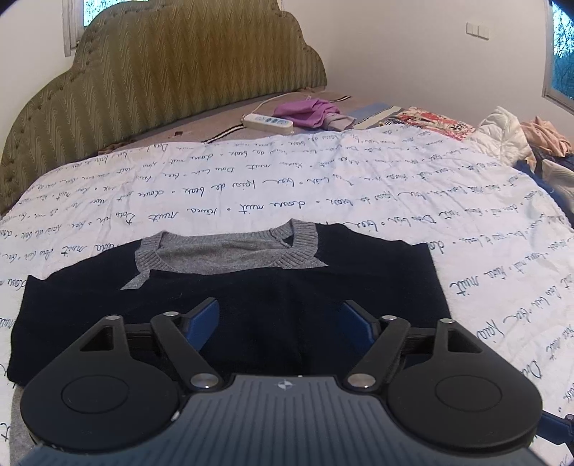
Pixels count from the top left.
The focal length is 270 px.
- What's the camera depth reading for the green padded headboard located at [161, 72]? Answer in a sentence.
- Measured from the camera, the green padded headboard located at [161, 72] is 78.7 cm away.
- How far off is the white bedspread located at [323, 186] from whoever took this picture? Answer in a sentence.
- In camera coordinates, the white bedspread located at [323, 186] has a depth of 41.7 cm.
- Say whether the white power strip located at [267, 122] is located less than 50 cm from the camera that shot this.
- No
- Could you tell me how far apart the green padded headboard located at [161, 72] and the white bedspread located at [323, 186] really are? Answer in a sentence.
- The actual distance between the green padded headboard located at [161, 72] and the white bedspread located at [323, 186] is close to 84.3 cm.
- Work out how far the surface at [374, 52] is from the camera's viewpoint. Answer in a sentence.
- The surface at [374, 52] appears at a camera distance of 149.7 cm.
